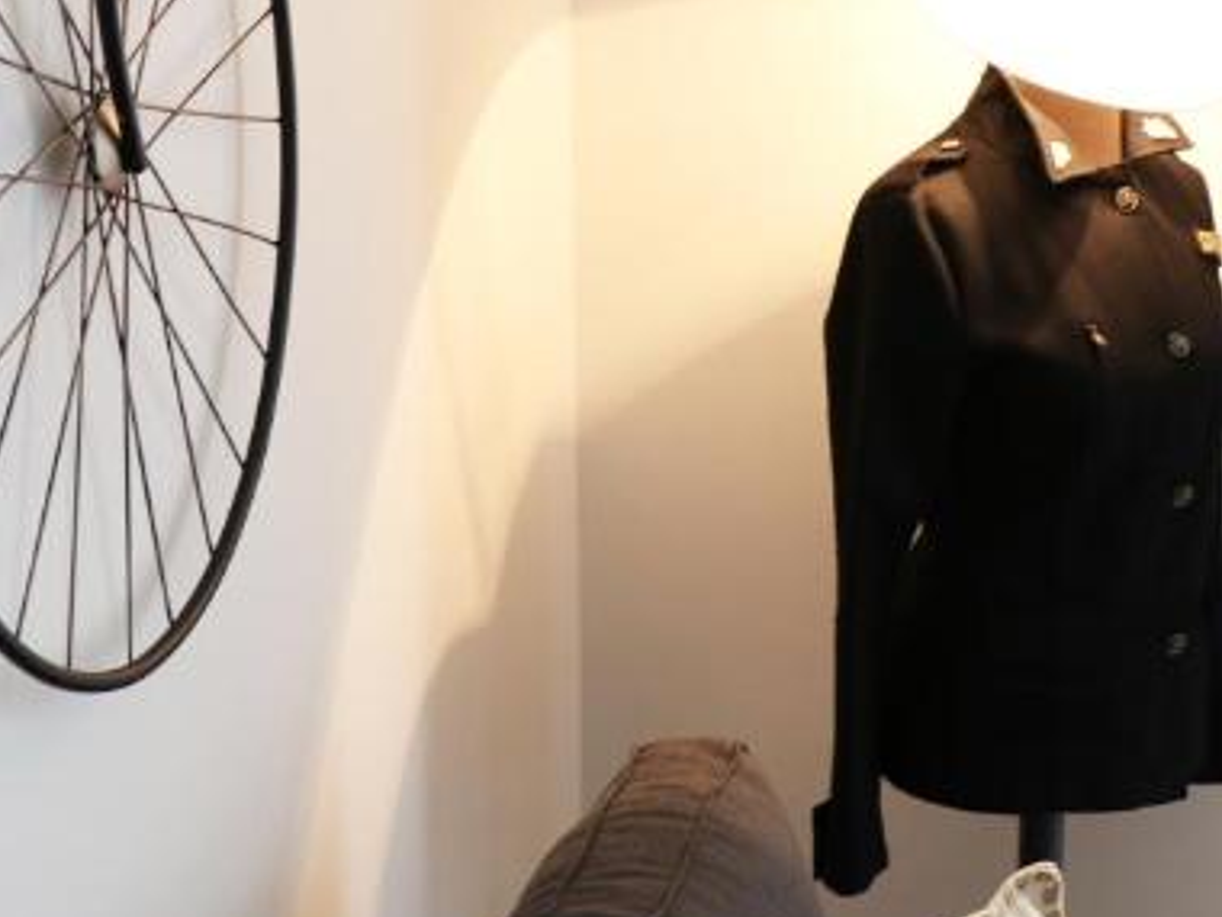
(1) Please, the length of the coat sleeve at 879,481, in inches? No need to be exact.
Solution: It's about 22 in long.
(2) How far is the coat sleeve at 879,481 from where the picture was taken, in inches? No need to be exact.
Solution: Maybe 139 in.
